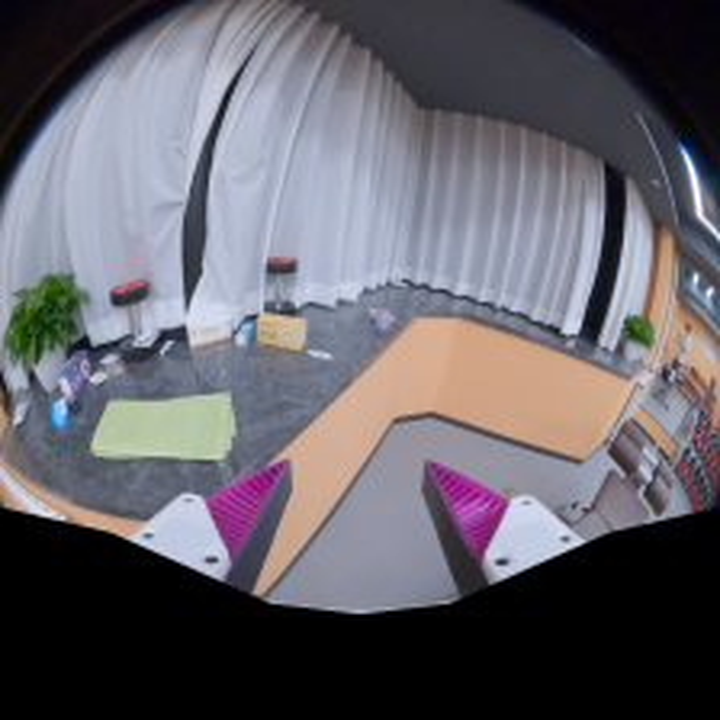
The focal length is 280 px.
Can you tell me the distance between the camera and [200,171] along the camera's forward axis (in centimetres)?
67.6

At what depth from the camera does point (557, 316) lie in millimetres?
1767

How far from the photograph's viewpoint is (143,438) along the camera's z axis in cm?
48.1

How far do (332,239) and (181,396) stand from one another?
0.96 metres

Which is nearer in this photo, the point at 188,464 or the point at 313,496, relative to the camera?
the point at 188,464

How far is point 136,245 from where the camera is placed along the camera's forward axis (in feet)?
2.12

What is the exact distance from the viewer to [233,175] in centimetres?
73.0

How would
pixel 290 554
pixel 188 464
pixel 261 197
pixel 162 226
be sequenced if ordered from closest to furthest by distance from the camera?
pixel 188 464
pixel 162 226
pixel 261 197
pixel 290 554

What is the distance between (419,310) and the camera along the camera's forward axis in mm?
1608

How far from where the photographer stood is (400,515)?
1329 millimetres

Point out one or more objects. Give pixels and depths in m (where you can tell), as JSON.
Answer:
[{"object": "green towel", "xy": [165, 425], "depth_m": 0.535}, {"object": "grey tabletop", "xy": [371, 531], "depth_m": 1.222}, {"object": "potted plant", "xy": [46, 319]}]

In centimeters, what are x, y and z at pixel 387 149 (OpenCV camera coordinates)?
(16.2, -125.5, 133.2)

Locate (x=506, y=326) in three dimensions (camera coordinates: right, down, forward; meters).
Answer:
(0.960, -0.216, 1.670)

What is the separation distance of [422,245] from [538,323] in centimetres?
111.0

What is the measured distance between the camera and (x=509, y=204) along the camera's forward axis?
1638 mm

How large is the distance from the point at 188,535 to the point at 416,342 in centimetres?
167.1

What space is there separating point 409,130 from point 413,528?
2504 millimetres

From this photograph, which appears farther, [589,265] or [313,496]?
[589,265]
